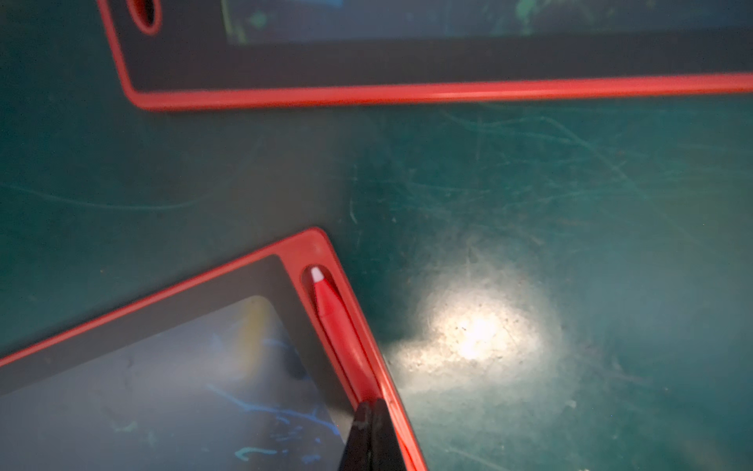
In which lateral direction, left or right, does the tablet seen at (200,53) sit relative to the gripper?
Answer: left
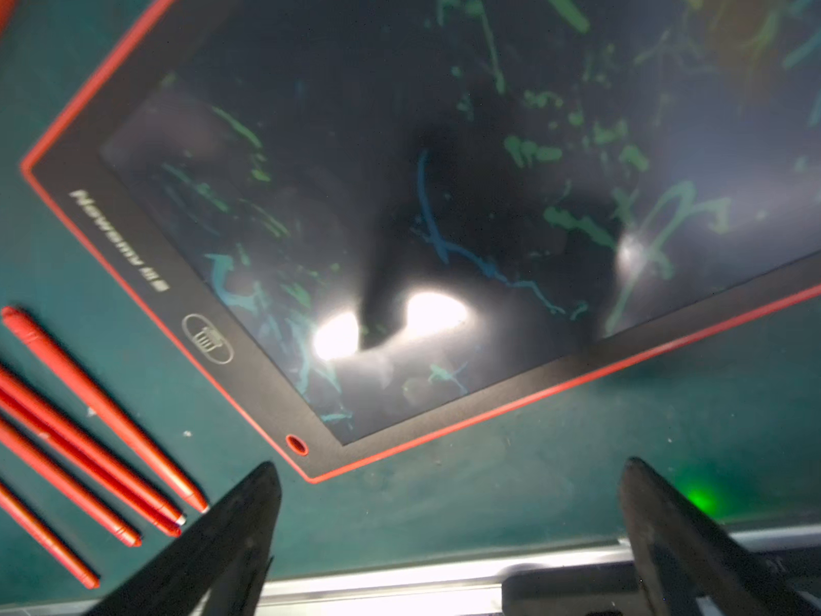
In which lateral direction, left or right, does the red stylus seen at (87,576) sit relative to the gripper?
Answer: left
